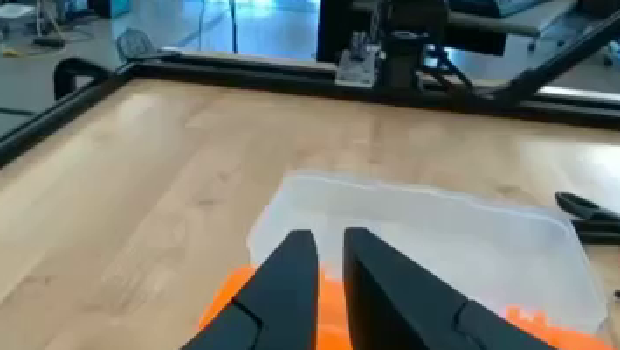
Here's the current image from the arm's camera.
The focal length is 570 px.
distance camera the point at 184,282
Report lengths in metres. Round it. Answer: ~0.39 meters.
Depth reading at the point at 28,44? Report lengths in metres. Round it. Answer: ~3.54 meters.
In this picture, how far from the camera is the point at 397,329? Report lengths in metres. Round it. Answer: ~0.08 meters.
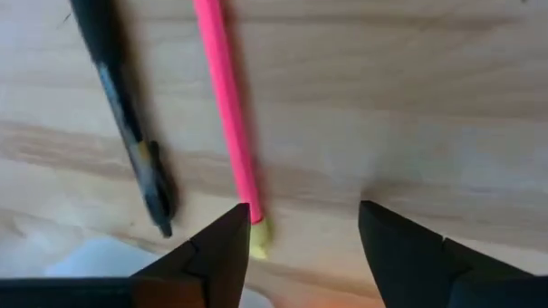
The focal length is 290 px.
distance camera the point at 219,97
Report lengths in metres. Round it. Answer: ~0.09 meters.
Depth reading at the point at 351,48? Report lengths in metres. Round it. Answer: ~0.07 meters.
In this picture, how far from the camera is the point at 507,257? Report lengths in metres. Round it. Answer: ~0.09 meters.
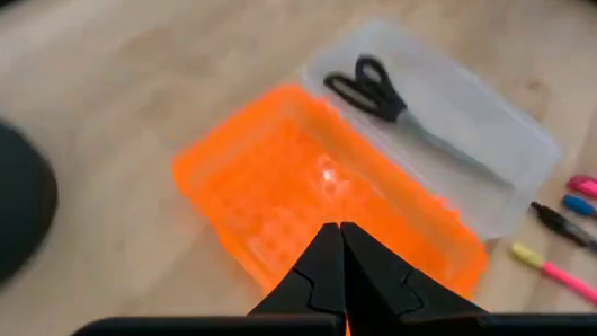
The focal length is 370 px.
distance camera the point at 593,224
Report lengths in metres. Round it. Answer: ~0.33 meters.
Depth reading at the point at 119,160? Report lengths in metres. Round it. Answer: ~0.30 meters.
In this picture, how far from the camera is the point at 460,150? Report lengths in metres. Round it. Answer: ~0.34 meters.
